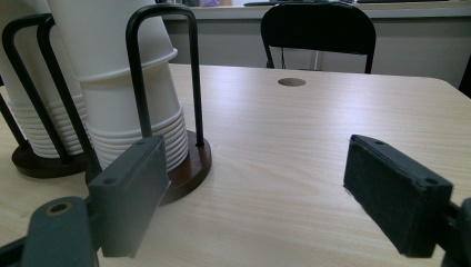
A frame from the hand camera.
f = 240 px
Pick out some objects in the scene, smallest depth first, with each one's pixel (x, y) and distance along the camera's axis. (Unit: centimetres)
- white paper cup: [92, 32], 14.2 cm
- white paper cup: [110, 104], 16.0 cm
- black chair: [331, 27], 84.0 cm
- black chair: [464, 86], 103.0 cm

